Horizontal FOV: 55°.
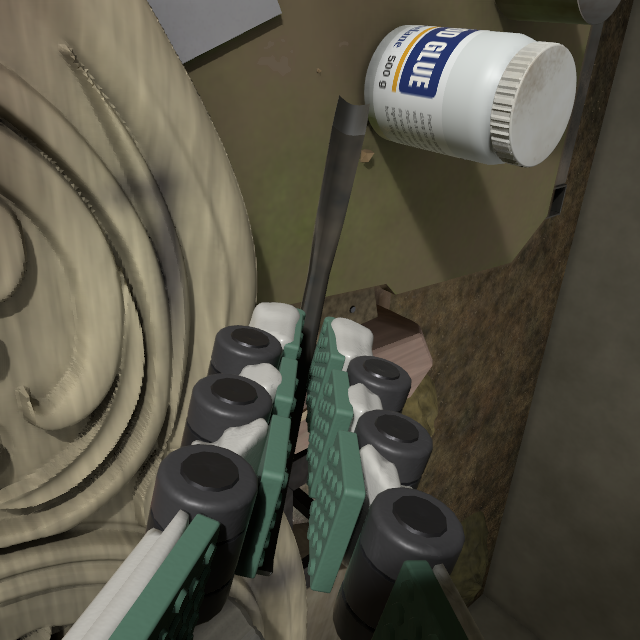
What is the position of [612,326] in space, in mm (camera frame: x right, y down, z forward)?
(1246, 28, 2600)

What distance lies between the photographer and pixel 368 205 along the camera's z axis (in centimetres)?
49.7

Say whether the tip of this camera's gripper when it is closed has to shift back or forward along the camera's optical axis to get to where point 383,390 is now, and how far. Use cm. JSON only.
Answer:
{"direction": "back", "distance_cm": 1.8}

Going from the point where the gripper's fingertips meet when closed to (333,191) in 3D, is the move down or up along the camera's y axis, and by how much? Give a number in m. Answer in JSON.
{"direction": "up", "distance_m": 0.055}

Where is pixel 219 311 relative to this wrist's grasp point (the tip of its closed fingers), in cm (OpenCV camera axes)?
(-5.9, -2.0, 23.5)

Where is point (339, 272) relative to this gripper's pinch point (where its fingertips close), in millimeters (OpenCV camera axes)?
(20, -54, 356)

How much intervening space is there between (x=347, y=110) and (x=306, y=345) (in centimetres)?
8.7

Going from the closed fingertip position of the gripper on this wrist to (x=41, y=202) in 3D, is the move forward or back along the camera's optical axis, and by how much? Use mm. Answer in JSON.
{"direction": "forward", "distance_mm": 137}

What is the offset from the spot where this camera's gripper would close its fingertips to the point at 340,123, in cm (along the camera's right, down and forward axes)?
(1.1, -8.0, 5.3)

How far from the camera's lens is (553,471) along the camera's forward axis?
302.7 centimetres

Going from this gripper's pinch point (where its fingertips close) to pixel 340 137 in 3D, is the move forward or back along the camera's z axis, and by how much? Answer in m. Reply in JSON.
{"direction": "forward", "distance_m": 0.051}

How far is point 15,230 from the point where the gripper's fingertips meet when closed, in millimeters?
204

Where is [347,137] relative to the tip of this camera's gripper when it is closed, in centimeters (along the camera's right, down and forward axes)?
(1.3, -7.5, 5.2)

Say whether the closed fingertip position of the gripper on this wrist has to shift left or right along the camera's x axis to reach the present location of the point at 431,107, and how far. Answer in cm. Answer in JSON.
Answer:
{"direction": "right", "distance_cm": 7.7}

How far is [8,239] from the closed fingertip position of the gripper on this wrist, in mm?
205

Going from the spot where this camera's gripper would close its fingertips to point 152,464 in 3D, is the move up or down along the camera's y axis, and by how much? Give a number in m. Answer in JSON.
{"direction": "down", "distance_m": 0.081}

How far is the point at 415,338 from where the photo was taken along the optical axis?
1.407 m

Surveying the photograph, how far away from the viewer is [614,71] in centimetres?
231.4
